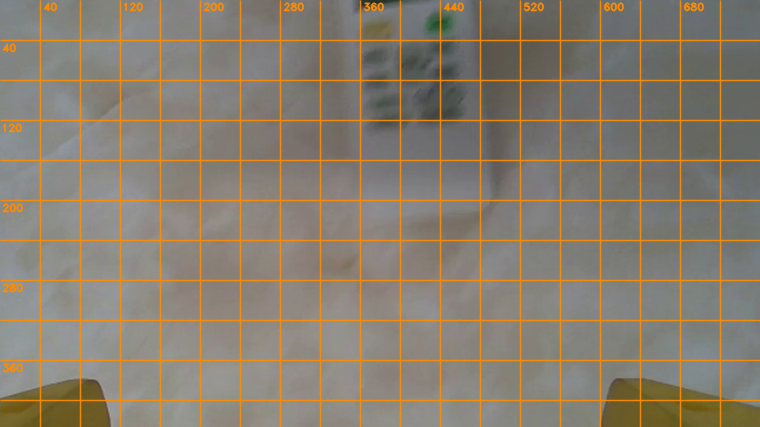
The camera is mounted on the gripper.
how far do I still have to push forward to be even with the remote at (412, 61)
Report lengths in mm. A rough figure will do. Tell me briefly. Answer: The remote at (412, 61) is 145mm ahead.
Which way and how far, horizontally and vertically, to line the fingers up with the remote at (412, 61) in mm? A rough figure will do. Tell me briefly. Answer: The offset is 24mm to the right and 36mm up.
